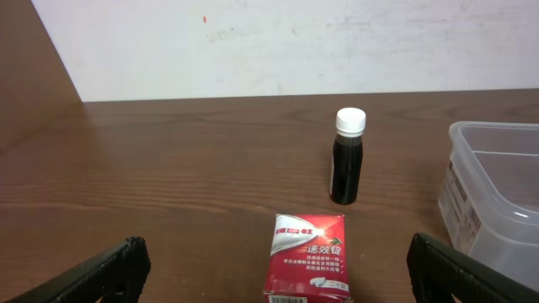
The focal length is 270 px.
required jaw opening for the white cap (inches): 1.1
the white cap vs the container at pixel (489,196) nearer: container
